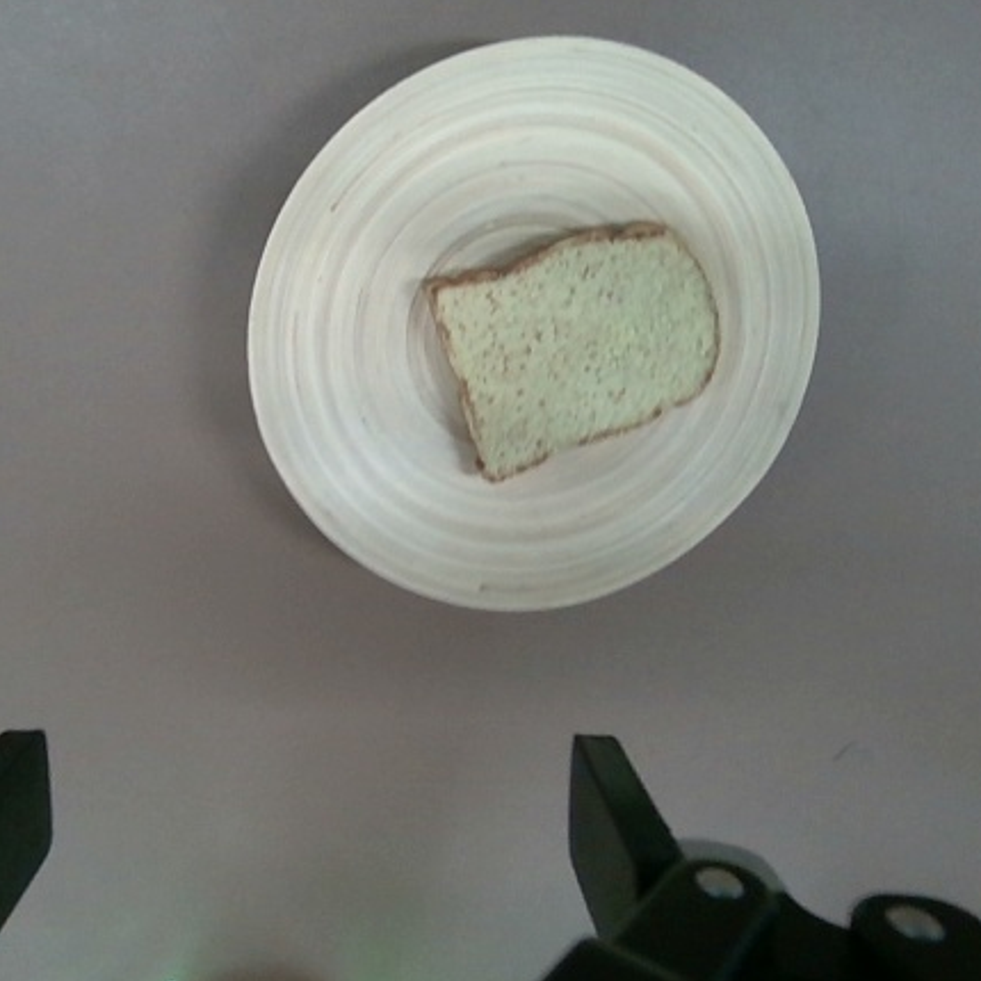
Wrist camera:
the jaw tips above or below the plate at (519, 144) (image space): below
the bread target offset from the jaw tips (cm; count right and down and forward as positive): (12, -9, 32)
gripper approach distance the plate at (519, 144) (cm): 30
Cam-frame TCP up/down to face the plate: up
